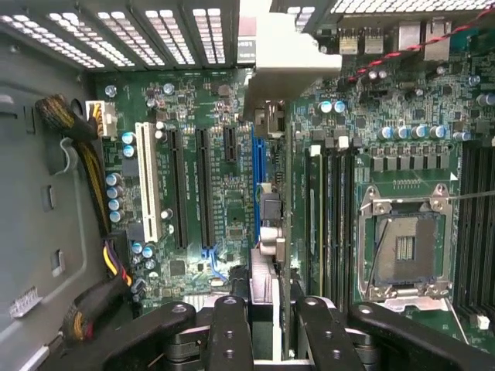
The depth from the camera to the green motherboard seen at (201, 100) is 22.3 centimetres.
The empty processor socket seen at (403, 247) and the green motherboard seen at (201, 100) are 19.6 centimetres apart.
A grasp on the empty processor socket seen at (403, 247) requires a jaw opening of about 4.5 centimetres.
